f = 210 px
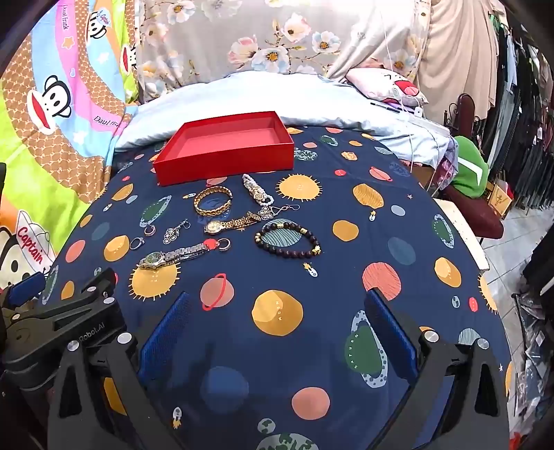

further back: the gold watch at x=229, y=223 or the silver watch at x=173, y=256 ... the gold watch
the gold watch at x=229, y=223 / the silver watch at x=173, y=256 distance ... 8.2 cm
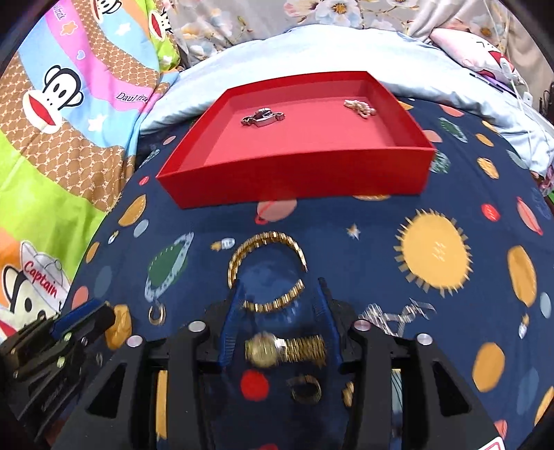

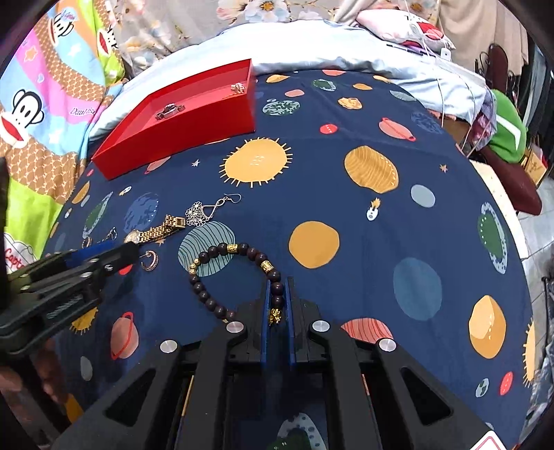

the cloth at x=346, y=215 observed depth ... 15.2 cm
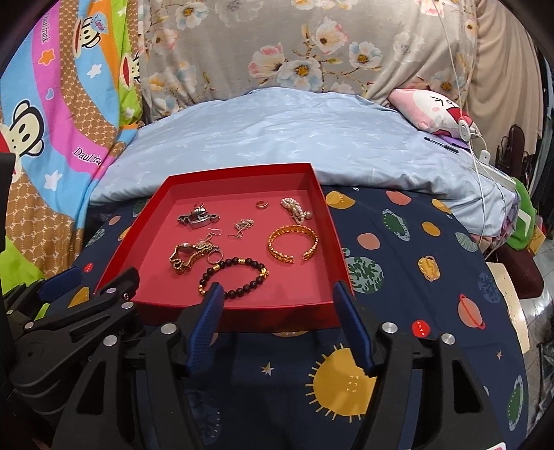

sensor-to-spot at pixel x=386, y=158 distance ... 38.2 cm
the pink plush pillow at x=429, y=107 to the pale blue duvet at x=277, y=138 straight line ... 70.2 cm
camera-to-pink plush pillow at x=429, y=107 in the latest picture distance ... 59.9 cm
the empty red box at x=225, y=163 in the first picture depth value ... 32.9 cm
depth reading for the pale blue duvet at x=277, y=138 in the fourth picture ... 46.1 cm
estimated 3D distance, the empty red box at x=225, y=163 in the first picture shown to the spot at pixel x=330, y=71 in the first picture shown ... 115.6 cm
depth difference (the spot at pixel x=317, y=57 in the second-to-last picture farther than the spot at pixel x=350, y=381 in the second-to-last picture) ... 27.6 cm
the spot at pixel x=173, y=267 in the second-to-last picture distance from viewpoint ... 15.2 cm
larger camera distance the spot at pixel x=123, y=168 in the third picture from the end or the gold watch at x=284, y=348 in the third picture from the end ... the spot at pixel x=123, y=168 in the third picture from the end
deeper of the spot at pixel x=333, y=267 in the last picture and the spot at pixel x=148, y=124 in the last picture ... the spot at pixel x=148, y=124 in the last picture
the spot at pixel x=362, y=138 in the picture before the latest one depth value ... 19.7 cm
